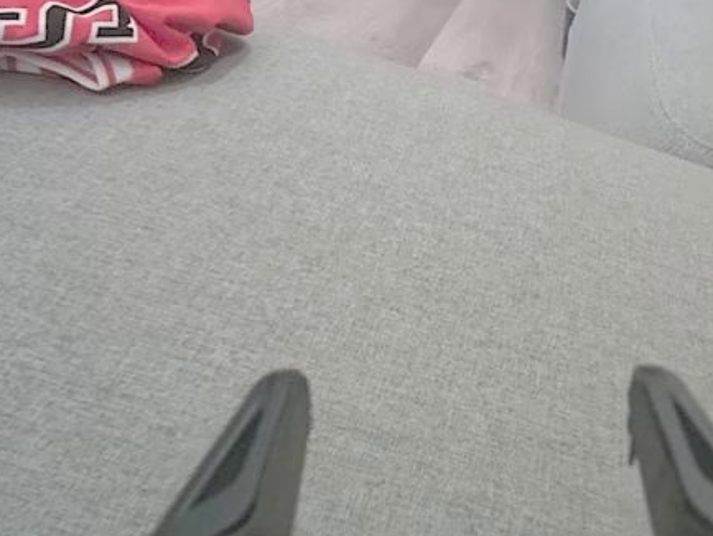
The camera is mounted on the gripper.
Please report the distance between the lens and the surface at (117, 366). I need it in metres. About 0.231 m.
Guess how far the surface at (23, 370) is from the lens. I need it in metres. About 0.226 m.
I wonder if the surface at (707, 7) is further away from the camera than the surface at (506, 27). No.
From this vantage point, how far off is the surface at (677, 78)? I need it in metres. About 0.725 m.
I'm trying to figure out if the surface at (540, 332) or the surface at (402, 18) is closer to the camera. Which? The surface at (540, 332).
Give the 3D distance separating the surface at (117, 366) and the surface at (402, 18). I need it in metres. About 1.648 m.
